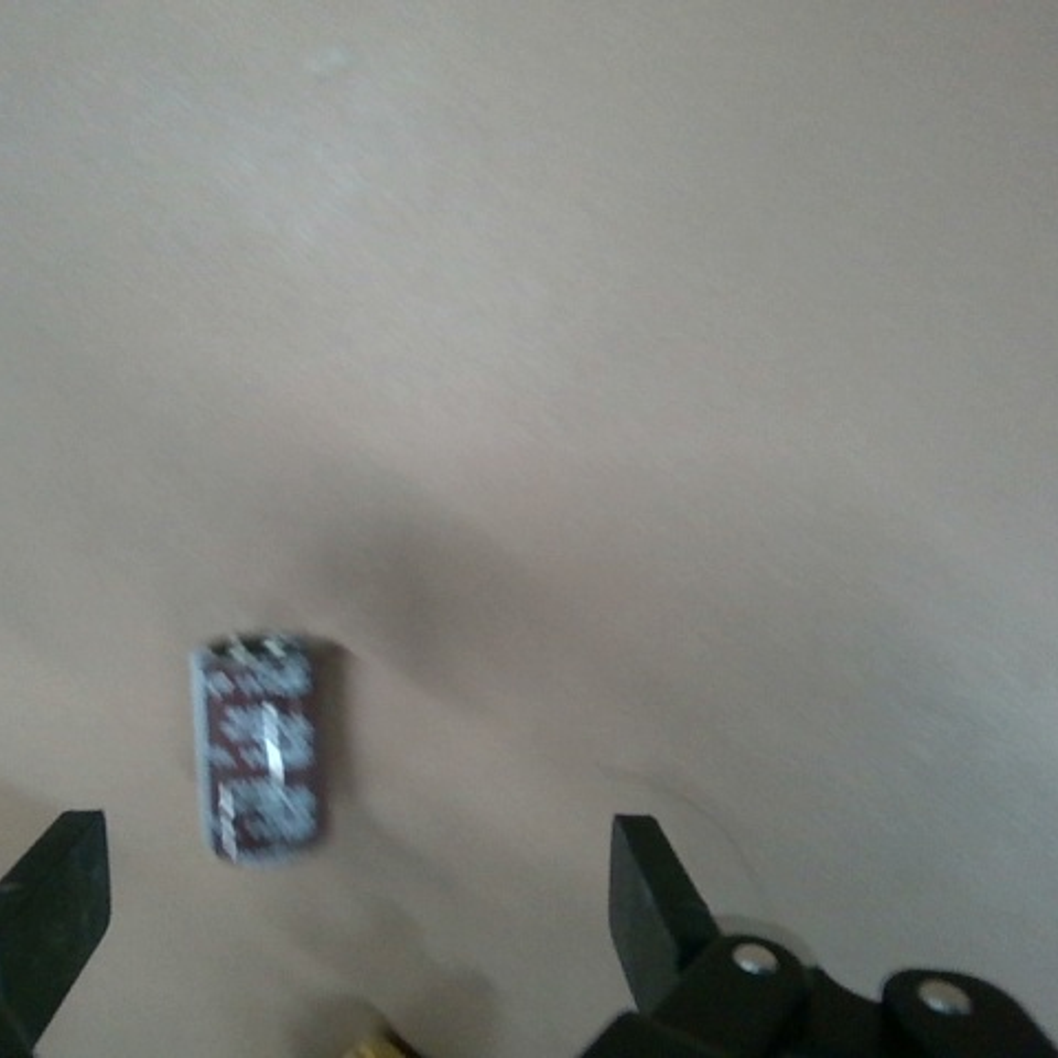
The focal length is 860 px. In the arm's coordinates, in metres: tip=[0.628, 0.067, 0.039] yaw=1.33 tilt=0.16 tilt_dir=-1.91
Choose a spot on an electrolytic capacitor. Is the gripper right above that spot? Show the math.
Electrolytic capacitor: at (252, 682)
Spot straight below the gripper: (400, 777)
Error right in the picture ~ -0.028 m
Error up in the picture ~ 0.030 m
Picture right, in the arm's axes = (cos(yaw), sin(yaw)) = (cos(1.33), sin(1.33)) = (0.238, 0.971)
Picture up, in the arm's axes = (-sin(yaw), cos(yaw)) = (-0.971, 0.238)
Move = error right * picture right + error up * picture up = -0.028 * (0.238, 0.971) + 0.030 * (-0.971, 0.238) = (-0.036, -0.020) m
New position = tip + move = (0.628, 0.067) + (-0.036, -0.020) = (0.592, 0.047) m
Distance to move = sqrt((-0.036)**2 + (-0.020)**2) = 0.041 m
Lined up (within 0.02 m)? 0.041 >= 0.02, so no
